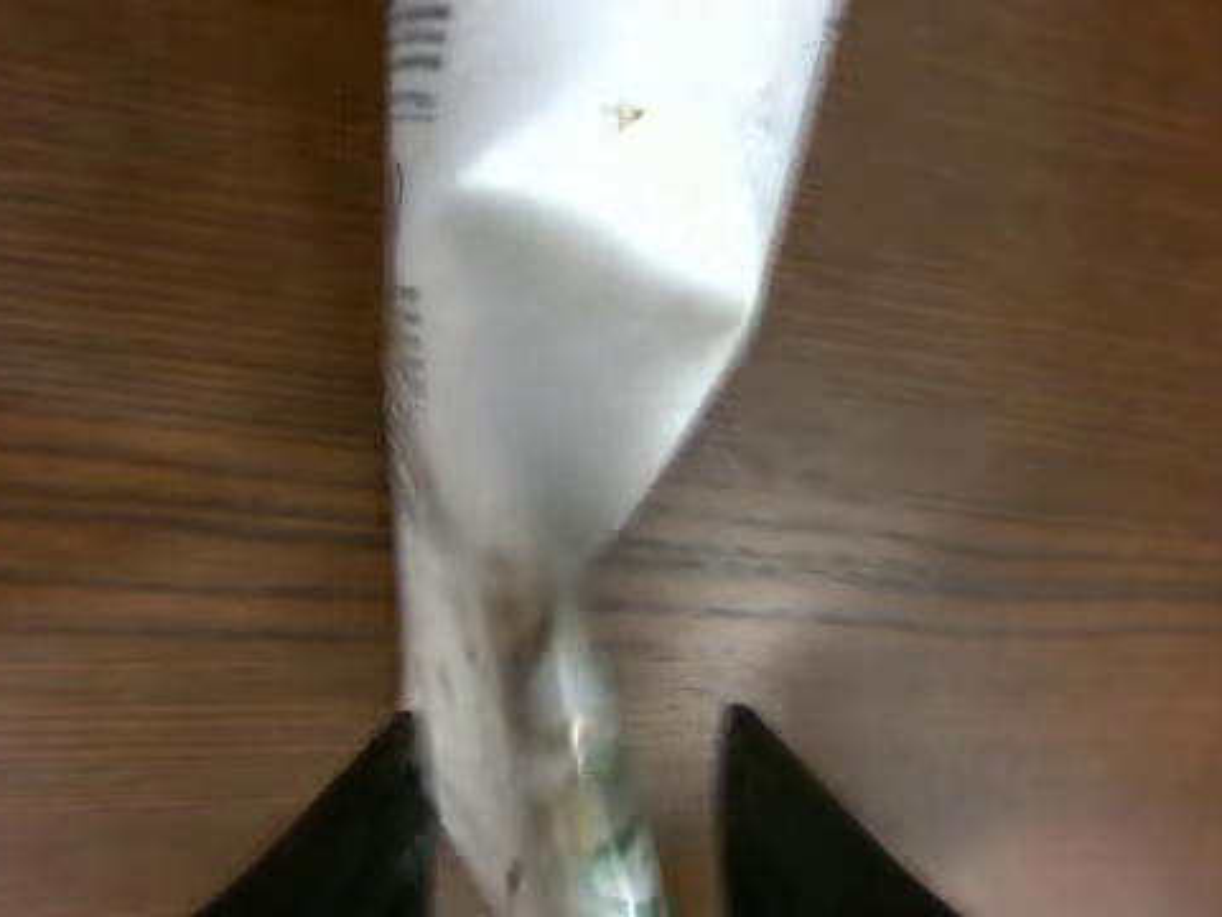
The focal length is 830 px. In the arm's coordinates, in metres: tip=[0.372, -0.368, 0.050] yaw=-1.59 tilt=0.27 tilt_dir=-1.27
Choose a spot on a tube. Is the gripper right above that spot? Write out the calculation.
Tube: pixel (604, 115)
Spot straight below the gripper: (516, 597)
Offset right in the picture ≈ 0.012 m
Offset up in the picture ≈ 0.069 m
Picture right, in the arm's axes = (cos(yaw), sin(yaw)) = (cos(-1.59), sin(-1.59)) = (-0.019, -1.000)
Picture up, in the arm's axes = (-sin(yaw), cos(yaw)) = (1.000, -0.019)
Move = offset right · picture right + offset up · picture up = 0.012 · (-0.019, -1.000) + 0.069 · (1.000, -0.019) = (0.069, -0.013) m
Target = tip + move = (0.372, -0.368) + (0.069, -0.013) = (0.441, -0.381) m
Length of the move = √(0.069² + (-0.013)²) = 0.070 m
Lined up (within 0.02 m)? 0.070 ≥ 0.02, so no
